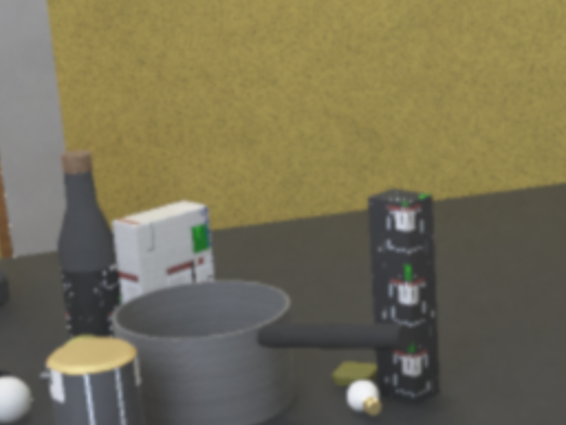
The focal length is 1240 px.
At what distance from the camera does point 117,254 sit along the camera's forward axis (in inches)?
50.65

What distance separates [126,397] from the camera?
3.439 feet

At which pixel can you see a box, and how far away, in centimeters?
[406,291], 114.3 centimeters

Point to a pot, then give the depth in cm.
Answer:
[230,364], 113.0 cm

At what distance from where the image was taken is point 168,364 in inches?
44.47

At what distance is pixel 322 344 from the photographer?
1.082 meters

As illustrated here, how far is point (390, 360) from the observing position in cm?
117.8

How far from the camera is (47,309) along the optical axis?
1534mm

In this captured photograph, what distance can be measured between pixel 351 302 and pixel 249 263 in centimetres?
22.9

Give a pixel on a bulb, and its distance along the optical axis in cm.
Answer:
[5, 397], 118.4 cm

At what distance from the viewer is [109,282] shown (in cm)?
128.7

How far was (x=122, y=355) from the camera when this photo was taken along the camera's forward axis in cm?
104.9

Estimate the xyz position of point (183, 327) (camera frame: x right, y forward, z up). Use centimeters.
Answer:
(-10.2, 128.5, -11.8)

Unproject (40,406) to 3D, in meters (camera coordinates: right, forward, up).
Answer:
(-0.239, 1.241, -0.192)
